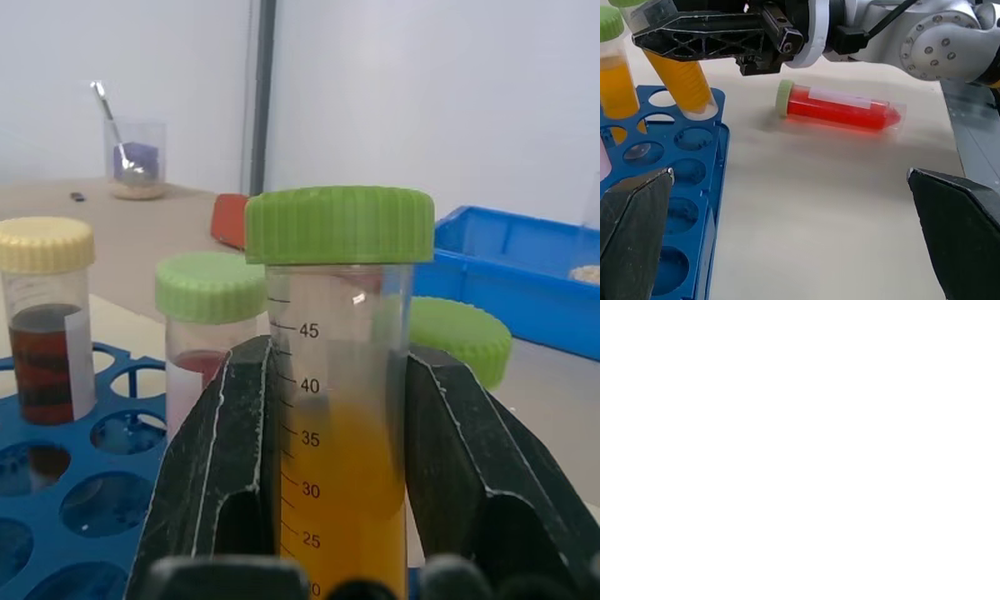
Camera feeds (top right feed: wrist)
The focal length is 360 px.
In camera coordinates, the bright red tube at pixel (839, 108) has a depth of 13 in.
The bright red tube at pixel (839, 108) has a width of 1 in.
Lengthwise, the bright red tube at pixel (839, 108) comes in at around 4 in.
